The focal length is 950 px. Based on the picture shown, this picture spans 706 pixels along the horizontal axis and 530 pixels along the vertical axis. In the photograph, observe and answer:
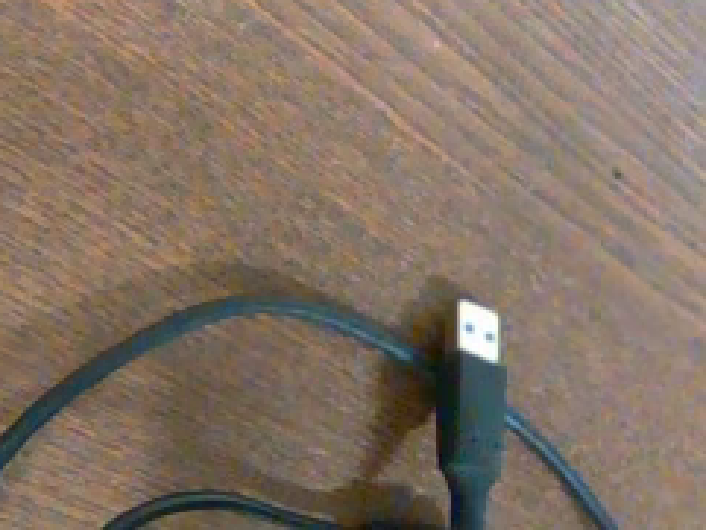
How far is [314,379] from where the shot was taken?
0.654 feet

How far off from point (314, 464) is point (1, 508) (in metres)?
0.07

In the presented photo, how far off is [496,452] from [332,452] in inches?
1.48

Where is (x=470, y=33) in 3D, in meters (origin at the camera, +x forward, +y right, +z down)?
(0.234, 0.025, -0.052)

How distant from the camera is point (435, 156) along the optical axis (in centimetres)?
22.4

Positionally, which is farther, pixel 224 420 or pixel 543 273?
pixel 543 273

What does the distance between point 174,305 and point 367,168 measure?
56 mm

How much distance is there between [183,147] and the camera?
187 millimetres

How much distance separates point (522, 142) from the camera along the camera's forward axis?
24.0 centimetres

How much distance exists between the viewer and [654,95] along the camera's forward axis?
26.9 centimetres

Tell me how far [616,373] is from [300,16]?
0.385ft

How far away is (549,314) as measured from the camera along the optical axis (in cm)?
24.0

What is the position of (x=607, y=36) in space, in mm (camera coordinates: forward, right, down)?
(261, 60, -56)

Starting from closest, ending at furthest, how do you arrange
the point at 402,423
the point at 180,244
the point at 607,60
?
the point at 180,244 → the point at 402,423 → the point at 607,60

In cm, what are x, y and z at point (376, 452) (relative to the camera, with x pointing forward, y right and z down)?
(20.6, 0.4, 4.0)

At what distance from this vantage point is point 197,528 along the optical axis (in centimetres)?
18.0

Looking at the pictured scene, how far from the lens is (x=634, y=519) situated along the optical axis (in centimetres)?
25.0

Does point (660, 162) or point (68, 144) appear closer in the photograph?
point (68, 144)

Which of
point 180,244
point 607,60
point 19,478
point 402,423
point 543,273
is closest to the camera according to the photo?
point 19,478

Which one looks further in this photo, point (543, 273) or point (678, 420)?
point (678, 420)

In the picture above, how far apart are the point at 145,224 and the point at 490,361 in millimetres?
83

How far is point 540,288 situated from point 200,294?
89 millimetres

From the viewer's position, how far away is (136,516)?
17.2 cm
